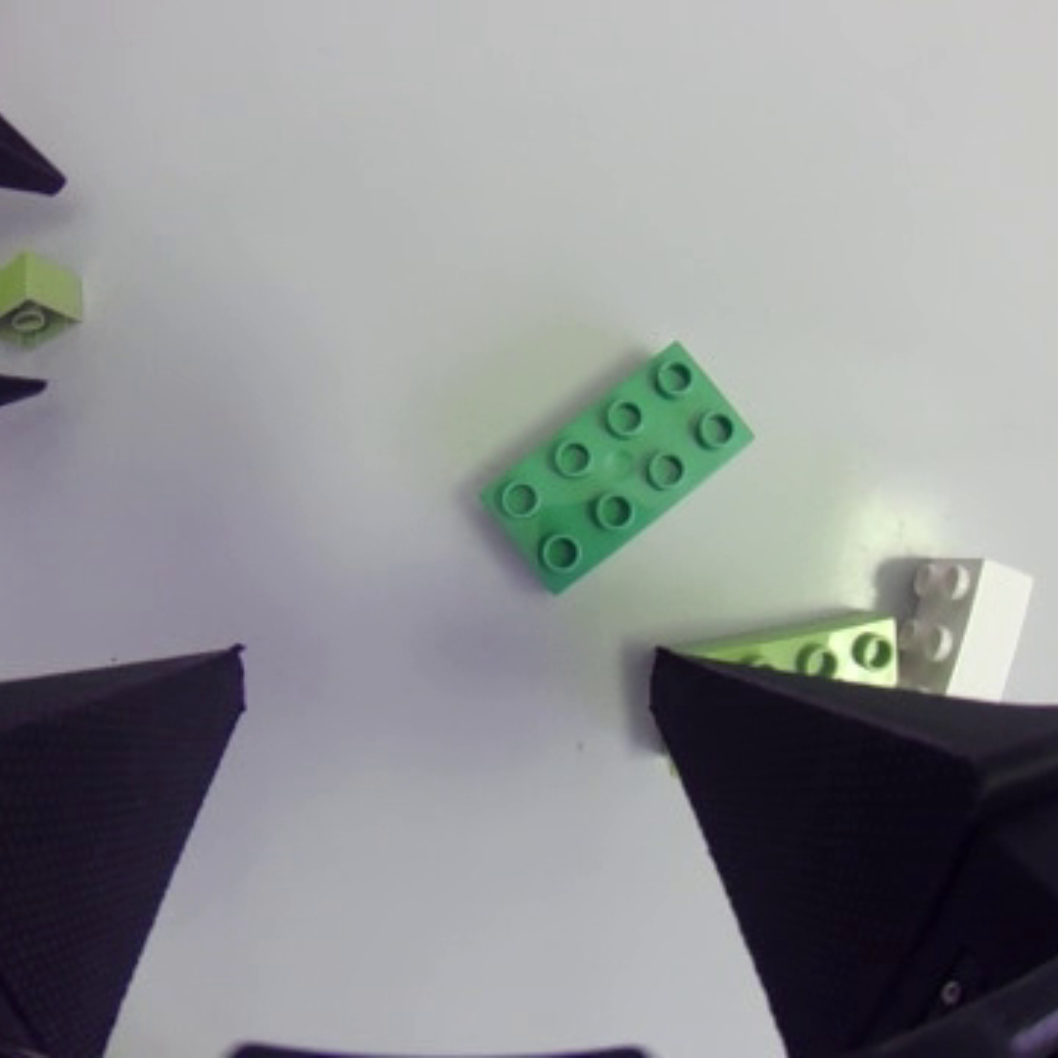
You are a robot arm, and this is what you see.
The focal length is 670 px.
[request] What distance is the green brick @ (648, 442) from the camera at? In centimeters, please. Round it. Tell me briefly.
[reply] The distance from the camera to the green brick @ (648, 442) is 16cm.
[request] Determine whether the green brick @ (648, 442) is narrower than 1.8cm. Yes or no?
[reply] No.
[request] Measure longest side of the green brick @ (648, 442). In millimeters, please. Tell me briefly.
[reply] Along its longest axis, the green brick @ (648, 442) measures 63mm.
